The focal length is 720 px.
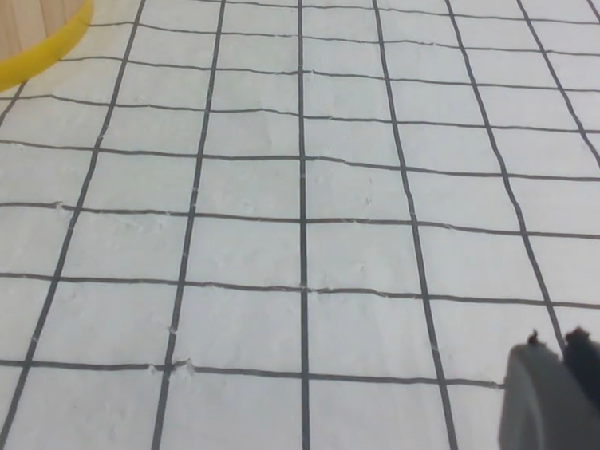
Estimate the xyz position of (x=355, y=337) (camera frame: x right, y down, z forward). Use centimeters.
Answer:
(2.0, 4.1, 26.3)

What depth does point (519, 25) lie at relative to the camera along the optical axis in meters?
0.451

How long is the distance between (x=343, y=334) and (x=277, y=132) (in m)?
0.125

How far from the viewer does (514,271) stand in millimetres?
295

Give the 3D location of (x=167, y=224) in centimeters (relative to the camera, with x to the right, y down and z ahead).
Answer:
(-5.5, 0.0, 30.0)

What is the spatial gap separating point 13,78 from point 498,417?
280 millimetres

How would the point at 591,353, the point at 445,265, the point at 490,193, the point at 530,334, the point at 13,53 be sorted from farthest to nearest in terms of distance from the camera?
the point at 13,53, the point at 490,193, the point at 445,265, the point at 530,334, the point at 591,353

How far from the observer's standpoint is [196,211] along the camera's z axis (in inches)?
12.09

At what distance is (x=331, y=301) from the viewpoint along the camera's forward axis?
275 mm

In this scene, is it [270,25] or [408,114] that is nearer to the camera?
[408,114]

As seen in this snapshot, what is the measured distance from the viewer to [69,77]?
0.374 metres

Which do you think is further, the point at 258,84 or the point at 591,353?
the point at 258,84

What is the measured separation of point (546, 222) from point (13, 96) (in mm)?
261

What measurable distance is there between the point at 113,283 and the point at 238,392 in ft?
0.224

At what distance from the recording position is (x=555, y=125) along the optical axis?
0.373m

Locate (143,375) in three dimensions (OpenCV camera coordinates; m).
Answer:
(-0.053, 0.051, 0.245)

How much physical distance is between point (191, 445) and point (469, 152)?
19.9 centimetres

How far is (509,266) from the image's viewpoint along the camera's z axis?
0.296 meters

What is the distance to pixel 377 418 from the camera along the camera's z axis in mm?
240

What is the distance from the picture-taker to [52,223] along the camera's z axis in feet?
0.967

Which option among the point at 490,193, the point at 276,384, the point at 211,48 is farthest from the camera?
the point at 211,48

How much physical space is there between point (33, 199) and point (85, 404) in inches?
4.23

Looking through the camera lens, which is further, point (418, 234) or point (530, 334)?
point (418, 234)
